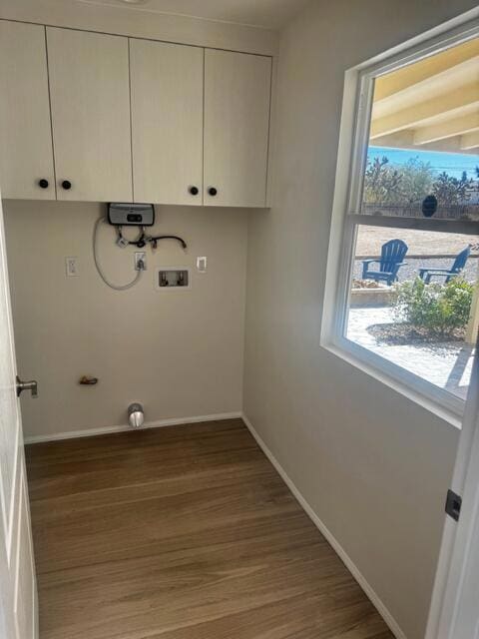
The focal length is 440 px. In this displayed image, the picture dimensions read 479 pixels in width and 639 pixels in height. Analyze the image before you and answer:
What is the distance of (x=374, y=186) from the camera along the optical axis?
5.99 ft

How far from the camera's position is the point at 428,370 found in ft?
5.18

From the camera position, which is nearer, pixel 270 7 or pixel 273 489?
pixel 270 7

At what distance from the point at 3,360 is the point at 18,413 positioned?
0.50 metres

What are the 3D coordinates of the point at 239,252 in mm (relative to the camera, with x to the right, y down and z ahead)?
(4, -473, 3057)

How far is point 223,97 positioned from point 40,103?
3.13 ft

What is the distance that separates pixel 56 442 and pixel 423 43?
293 cm

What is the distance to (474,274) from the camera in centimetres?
136

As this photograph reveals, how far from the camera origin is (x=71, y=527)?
7.13ft

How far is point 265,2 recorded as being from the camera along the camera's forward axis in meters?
2.08

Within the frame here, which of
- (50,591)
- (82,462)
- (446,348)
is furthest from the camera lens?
(82,462)

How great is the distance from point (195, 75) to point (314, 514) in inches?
95.7

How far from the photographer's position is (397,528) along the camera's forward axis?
5.44ft

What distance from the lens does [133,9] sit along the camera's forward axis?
7.16ft

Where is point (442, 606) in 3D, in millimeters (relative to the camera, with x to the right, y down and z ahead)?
(442, 625, 949)

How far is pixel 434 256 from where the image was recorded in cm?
152

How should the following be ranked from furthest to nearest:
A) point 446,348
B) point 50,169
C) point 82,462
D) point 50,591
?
point 82,462 > point 50,169 > point 50,591 > point 446,348

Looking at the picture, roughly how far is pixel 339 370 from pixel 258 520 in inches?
36.6

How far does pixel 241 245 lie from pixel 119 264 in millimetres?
844

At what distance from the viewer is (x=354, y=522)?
6.34ft

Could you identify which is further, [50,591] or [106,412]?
[106,412]

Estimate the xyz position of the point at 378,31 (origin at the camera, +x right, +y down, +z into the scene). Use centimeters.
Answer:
(52, -108, 163)

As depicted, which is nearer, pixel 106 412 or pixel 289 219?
pixel 289 219
